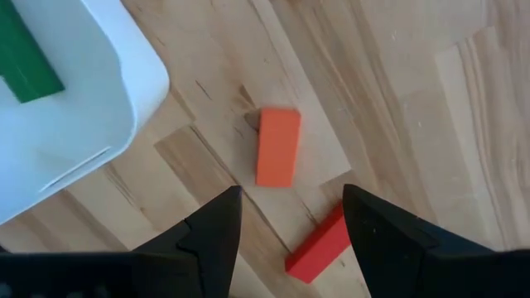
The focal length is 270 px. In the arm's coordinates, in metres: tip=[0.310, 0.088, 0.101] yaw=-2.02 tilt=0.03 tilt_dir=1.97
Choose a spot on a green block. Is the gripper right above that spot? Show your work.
Green block: pixel (26, 70)
Spot straight below the gripper: (287, 126)
Gap right in the picture ≈ -0.169 m
Gap up in the picture ≈ 0.040 m
Picture right, in the arm's axes = (cos(yaw), sin(yaw)) = (cos(-2.02), sin(-2.02)) = (-0.434, -0.901)
Picture up, in the arm's axes = (-sin(yaw), cos(yaw)) = (0.901, -0.434)
Move = gap right * picture right + gap up * picture up = -0.169 * (-0.434, -0.901) + 0.040 * (0.901, -0.434) = (0.109, 0.135) m
New position = tip + move = (0.310, 0.088) + (0.109, 0.135) = (0.419, 0.223) m
Length of the move = sqrt(0.109^2 + 0.135^2) = 0.174 m
Lined up (within 0.02 m)? 0.174 >= 0.02, so no
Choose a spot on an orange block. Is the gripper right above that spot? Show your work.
Orange block: pixel (280, 120)
Spot straight below the gripper: (287, 126)
Gap right in the picture ≈ -0.006 m
Gap up in the picture ≈ 0.005 m
Picture right, in the arm's axes = (cos(yaw), sin(yaw)) = (cos(-2.02), sin(-2.02)) = (-0.434, -0.901)
Picture up, in the arm's axes = (-sin(yaw), cos(yaw)) = (0.901, -0.434)
Move = gap right * picture right + gap up * picture up = -0.006 * (-0.434, -0.901) + 0.005 * (0.901, -0.434) = (0.007, 0.003) m
New position = tip + move = (0.310, 0.088) + (0.007, 0.003) = (0.317, 0.091) m
Length of the move = sqrt(0.007^2 + 0.003^2) = 0.008 m
Lined up (within 0.02 m)? 0.008 < 0.02, so yes
